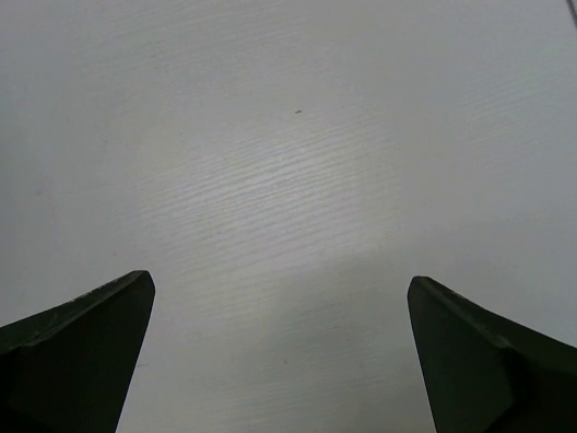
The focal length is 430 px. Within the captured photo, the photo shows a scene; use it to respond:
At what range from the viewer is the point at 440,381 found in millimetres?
112

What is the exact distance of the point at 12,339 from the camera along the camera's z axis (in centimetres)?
8.6

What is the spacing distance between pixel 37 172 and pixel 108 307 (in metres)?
0.258

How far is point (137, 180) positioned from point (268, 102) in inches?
4.31

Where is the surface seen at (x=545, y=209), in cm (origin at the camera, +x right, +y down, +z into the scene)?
(16.3, -0.5, 26.6)

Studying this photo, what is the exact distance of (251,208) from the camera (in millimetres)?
296

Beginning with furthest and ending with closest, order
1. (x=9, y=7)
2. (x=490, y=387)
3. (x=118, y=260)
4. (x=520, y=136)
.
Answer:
(x=9, y=7)
(x=118, y=260)
(x=520, y=136)
(x=490, y=387)

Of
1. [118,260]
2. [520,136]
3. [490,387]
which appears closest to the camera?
[490,387]

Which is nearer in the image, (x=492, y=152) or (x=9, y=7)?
(x=492, y=152)

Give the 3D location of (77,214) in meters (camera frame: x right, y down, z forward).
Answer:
(-0.155, -0.001, 0.316)

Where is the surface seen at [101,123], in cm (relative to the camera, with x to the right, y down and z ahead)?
(-13.8, -6.9, 32.1)

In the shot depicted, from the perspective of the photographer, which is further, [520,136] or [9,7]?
[9,7]

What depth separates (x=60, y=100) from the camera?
32.9cm

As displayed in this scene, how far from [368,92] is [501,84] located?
0.281ft

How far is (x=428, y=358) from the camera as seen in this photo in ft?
0.404

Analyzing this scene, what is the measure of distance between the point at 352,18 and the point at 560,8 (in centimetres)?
13.5

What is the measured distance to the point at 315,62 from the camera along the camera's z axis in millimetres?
301

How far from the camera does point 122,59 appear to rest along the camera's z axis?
1.066 ft

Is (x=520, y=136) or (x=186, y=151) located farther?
(x=186, y=151)

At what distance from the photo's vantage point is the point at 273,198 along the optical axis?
294 mm

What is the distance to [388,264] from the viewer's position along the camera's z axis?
0.908ft

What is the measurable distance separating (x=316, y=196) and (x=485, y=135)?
0.384 ft

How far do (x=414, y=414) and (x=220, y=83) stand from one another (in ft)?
0.851
